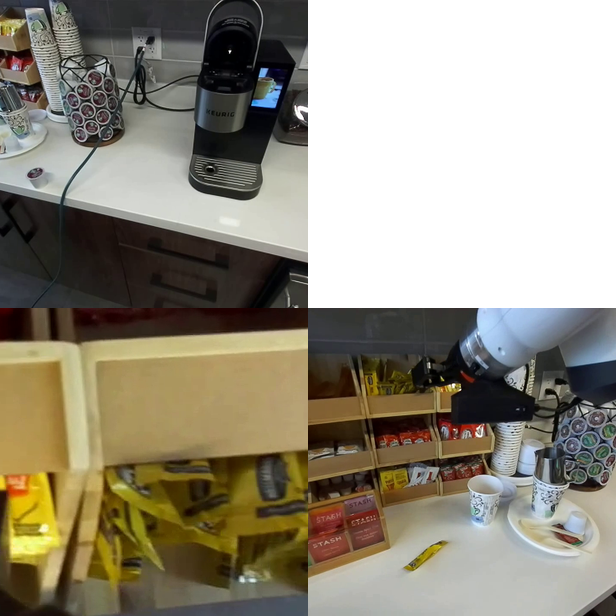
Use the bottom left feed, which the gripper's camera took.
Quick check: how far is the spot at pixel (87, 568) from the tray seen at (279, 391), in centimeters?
12.7 cm
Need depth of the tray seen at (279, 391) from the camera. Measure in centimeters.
25.7 cm
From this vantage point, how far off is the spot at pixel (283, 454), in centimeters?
25.7 cm
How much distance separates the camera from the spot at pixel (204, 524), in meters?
0.248 m
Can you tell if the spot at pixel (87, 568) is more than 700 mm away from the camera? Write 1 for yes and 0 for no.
0
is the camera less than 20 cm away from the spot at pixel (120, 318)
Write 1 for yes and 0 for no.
0
